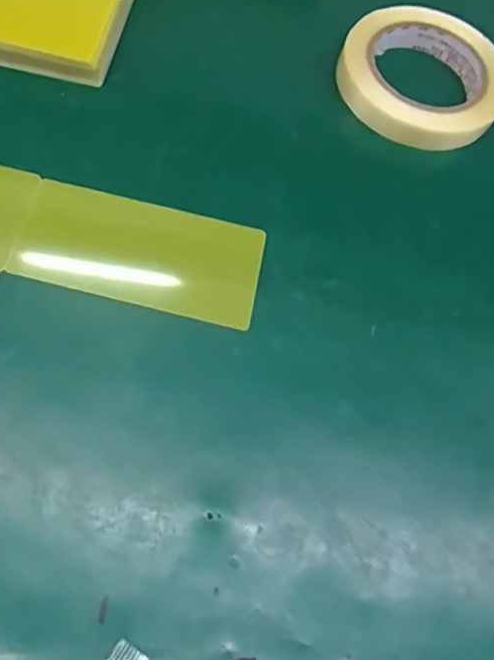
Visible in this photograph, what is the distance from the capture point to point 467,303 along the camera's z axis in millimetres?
358

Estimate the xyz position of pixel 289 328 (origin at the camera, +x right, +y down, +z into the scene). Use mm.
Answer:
(22, -5, 334)

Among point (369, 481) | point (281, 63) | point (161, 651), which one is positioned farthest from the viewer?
point (281, 63)

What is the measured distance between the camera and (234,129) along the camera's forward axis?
37.4 centimetres

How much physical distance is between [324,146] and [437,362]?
6.22 inches

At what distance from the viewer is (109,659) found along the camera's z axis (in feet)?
0.86

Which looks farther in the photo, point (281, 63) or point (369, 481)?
point (281, 63)

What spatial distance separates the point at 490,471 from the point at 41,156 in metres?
0.31

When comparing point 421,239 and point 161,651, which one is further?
point 421,239

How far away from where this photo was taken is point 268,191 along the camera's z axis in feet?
1.19

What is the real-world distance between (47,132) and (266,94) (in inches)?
6.17

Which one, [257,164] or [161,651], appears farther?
[257,164]

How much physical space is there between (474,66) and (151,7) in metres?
0.24

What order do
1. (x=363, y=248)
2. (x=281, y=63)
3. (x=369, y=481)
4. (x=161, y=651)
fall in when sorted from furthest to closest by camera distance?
(x=281, y=63)
(x=363, y=248)
(x=369, y=481)
(x=161, y=651)

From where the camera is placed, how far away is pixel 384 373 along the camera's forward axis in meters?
0.33

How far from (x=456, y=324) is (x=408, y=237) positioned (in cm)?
6.0

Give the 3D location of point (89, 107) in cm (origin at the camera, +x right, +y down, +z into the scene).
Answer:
(-10.6, -15.1, 35.9)

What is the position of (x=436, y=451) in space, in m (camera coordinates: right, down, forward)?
(0.097, 0.059, 0.322)

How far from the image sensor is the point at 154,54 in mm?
387

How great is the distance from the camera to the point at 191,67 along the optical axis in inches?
15.39

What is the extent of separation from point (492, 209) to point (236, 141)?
0.17 metres

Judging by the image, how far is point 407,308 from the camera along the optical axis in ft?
1.15

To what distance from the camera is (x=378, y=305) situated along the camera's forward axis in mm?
348
